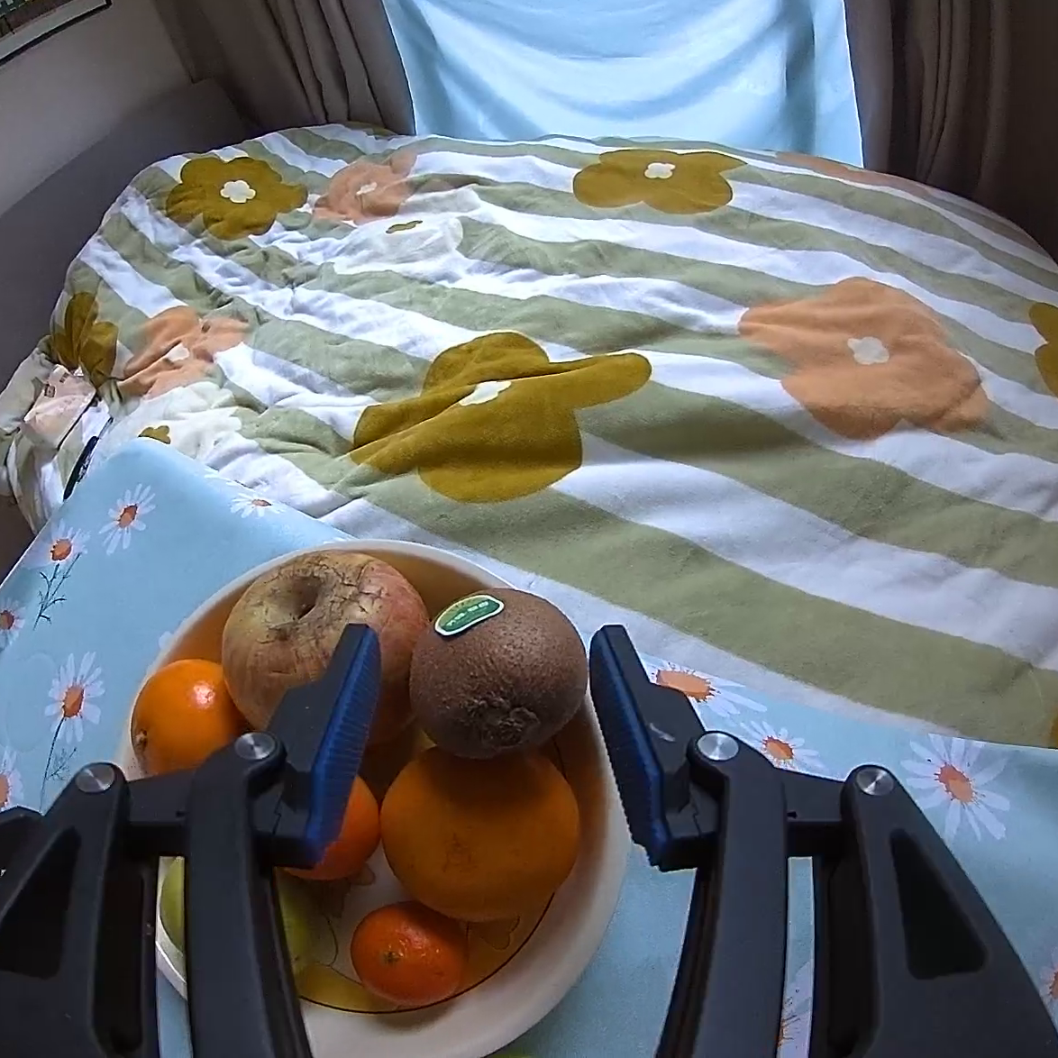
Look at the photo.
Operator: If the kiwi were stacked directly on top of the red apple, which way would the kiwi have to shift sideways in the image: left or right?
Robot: Left.
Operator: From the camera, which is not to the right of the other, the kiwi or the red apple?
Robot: The red apple.
